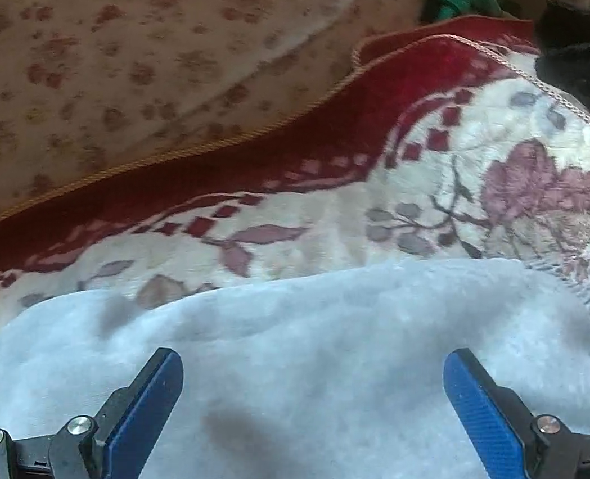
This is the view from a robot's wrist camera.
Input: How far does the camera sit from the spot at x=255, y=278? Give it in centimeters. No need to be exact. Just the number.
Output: 24
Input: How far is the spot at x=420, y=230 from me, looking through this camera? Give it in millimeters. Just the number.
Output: 291
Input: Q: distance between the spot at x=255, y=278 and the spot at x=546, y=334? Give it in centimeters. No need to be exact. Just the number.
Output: 19
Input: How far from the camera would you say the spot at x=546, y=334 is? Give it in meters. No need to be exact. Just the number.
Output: 0.12
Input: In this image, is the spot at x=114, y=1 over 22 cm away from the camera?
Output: Yes
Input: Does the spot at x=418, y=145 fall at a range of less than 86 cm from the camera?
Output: Yes
